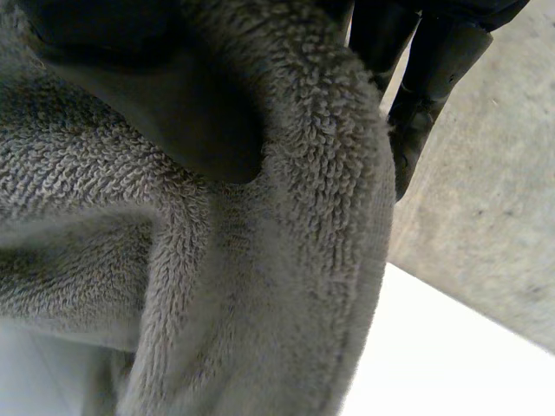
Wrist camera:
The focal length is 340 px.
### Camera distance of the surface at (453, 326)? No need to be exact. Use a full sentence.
The z-distance from the camera to the surface at (453, 326) is 50 centimetres.

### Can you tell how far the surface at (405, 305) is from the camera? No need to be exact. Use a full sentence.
The camera sees the surface at (405, 305) at a depth of 52 centimetres.

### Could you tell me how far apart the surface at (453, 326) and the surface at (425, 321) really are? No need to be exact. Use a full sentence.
The vector from the surface at (453, 326) to the surface at (425, 321) has a length of 5 centimetres.

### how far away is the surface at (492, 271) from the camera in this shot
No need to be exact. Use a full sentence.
In this image, the depth of the surface at (492, 271) is roughly 54 centimetres.

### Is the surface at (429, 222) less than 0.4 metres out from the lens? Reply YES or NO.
NO.

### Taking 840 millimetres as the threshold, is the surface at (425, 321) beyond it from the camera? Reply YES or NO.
NO.

